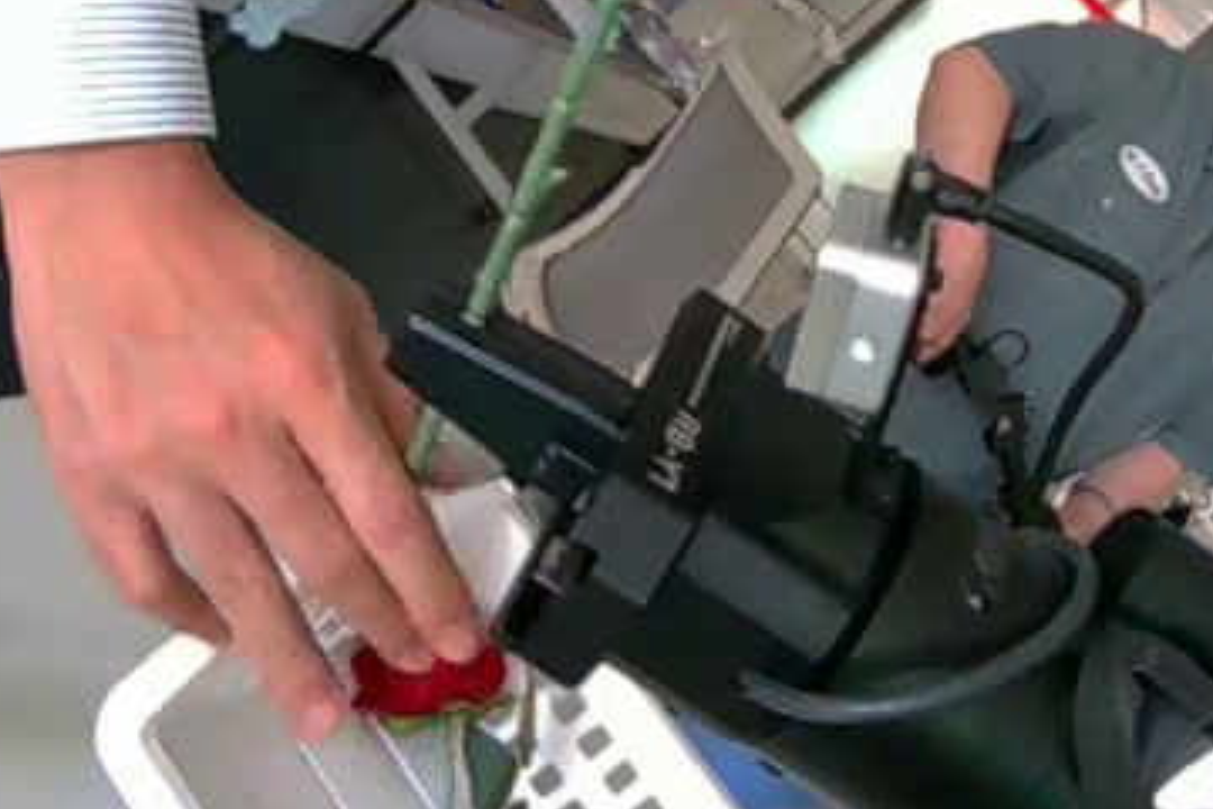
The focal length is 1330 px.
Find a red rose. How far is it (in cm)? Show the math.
Position in the image: (466, 685)
Endpoints: (359, 685), (504, 681)
Size in pixels = √((504 − 359)² + (685 − 681)²) = 145 px
True size ≈ 8.0 cm
Depth = focal length × true size ÷ size in pixels = 1330 × 8.0 ÷ 145 = 73.4 cm
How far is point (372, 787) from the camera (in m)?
0.704
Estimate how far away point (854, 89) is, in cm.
572.3
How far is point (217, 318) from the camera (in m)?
0.338
